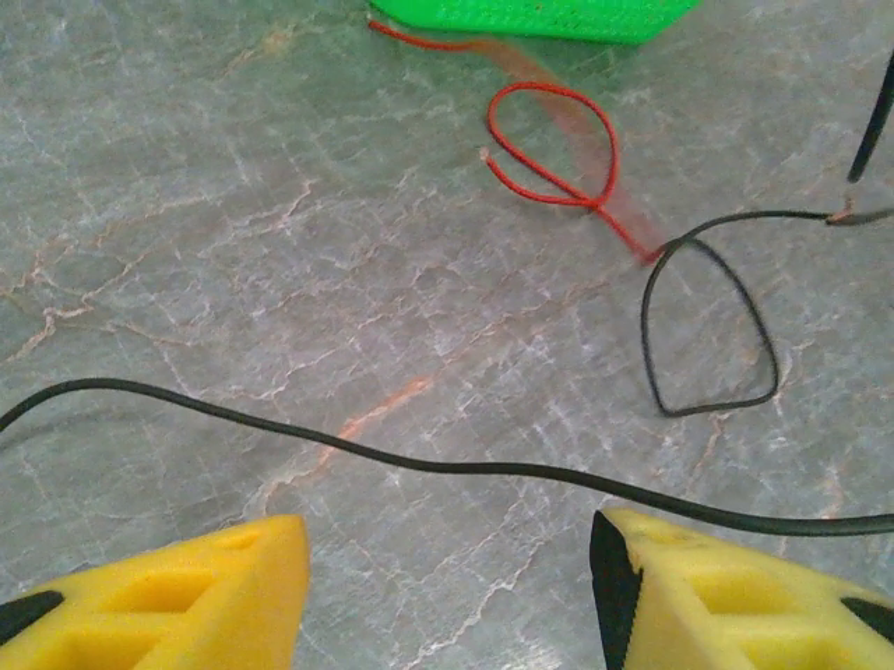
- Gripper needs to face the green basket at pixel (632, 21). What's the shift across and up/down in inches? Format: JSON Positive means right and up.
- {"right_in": 3.9, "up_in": 3.8}
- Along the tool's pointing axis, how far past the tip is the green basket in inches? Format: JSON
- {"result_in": 10.8}
